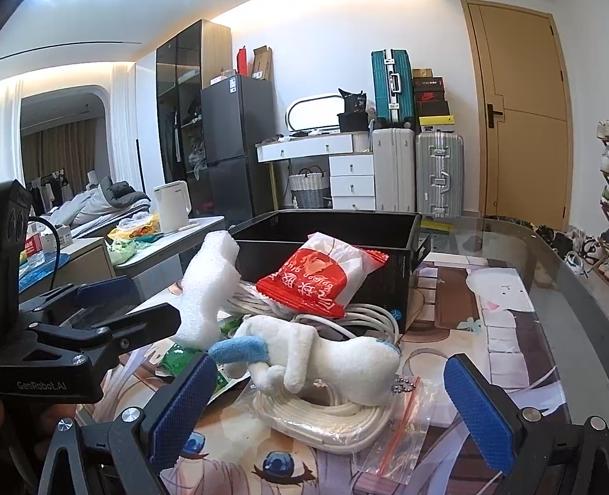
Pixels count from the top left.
### Estimate depth: point <518, 211>. Answer in inches. Reply in plain English.
Measured from the camera, point <518, 211> is 74.6 inches away.

### Am I right that point <210, 83> is closer to the camera than the white plush toy near <318, 357>, or not?
no

### how about the red-and-white snack packet near <318, 278>, is it farther than 2.7 inches from the camera
yes

### What's the distance from my viewpoint to point <138, 339>? Answer in inches. Reply in plain English.
Seen from the camera, point <138, 339> lies at a depth of 4.6 inches.

### How far away does the open black box near <381, 234> sit from the point where this was shot? Answer in inches. Reply in plain English.
The camera sees the open black box near <381, 234> at a depth of 12.0 inches.

### Is the gap between the camera and point <157, 346> smaller than 20 inches?
yes

### By what amount is point <346, 194> deeper than point <340, 288>? Answer in inches. Reply in plain English.
Point <346, 194> is farther from the camera than point <340, 288> by 76.3 inches.

